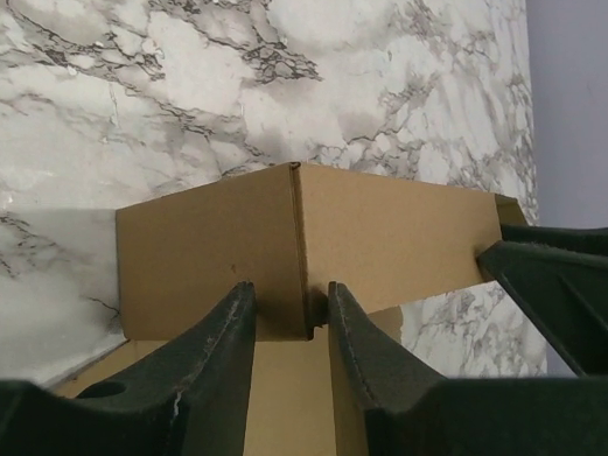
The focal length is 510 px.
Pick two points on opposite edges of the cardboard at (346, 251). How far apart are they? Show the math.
Actual size: about 16.7 cm
Edge pixels: (118, 251), (481, 251)
Size in the image = 481 - 118 = 363 px
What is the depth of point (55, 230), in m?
0.180
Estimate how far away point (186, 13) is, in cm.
23.3
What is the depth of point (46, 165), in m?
0.178
